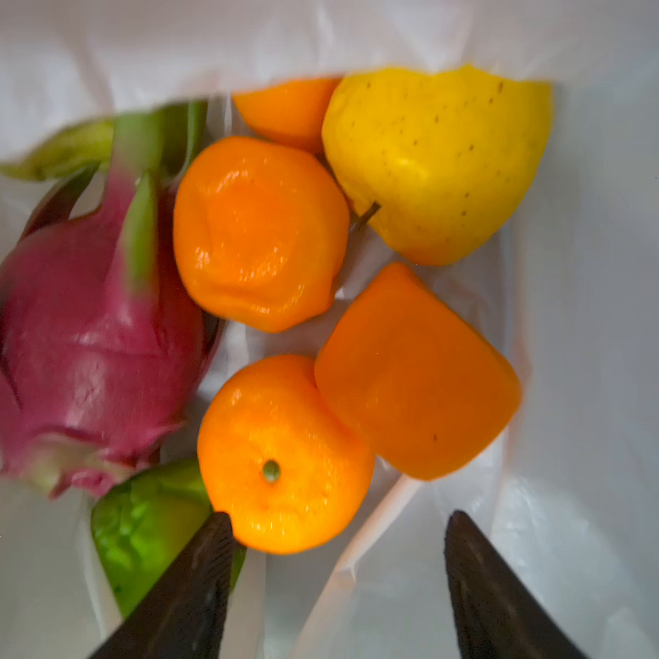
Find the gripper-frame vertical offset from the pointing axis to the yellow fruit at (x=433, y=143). I'd say 3.2 in up.
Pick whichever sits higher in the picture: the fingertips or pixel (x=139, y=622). The fingertips are higher in the picture.
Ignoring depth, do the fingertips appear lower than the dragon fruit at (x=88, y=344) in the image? Yes.
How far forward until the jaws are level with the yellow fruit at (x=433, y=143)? 2.1 in.
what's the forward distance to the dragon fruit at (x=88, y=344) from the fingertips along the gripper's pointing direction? Approximately 2.1 in.
